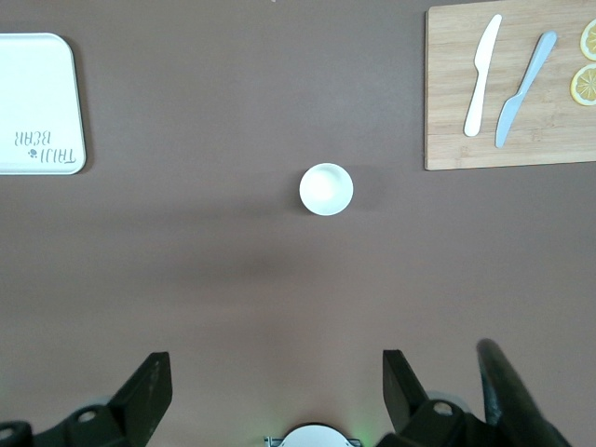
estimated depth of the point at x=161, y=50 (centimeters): 56.7
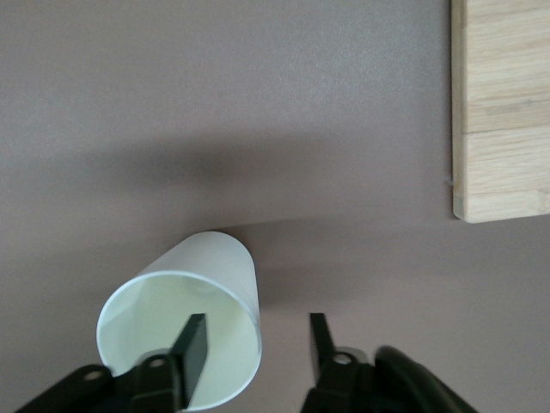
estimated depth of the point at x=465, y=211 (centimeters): 20.1
